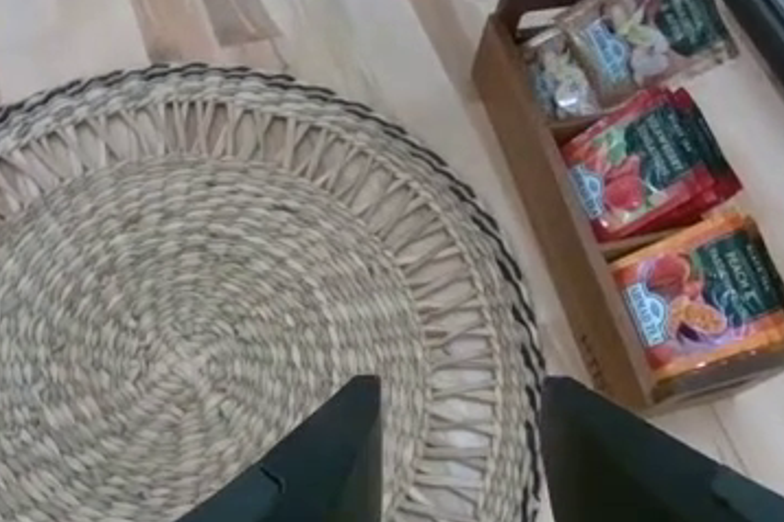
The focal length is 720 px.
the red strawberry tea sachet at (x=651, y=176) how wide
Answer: 7.3cm.
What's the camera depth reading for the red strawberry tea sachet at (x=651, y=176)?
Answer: 36.3cm.
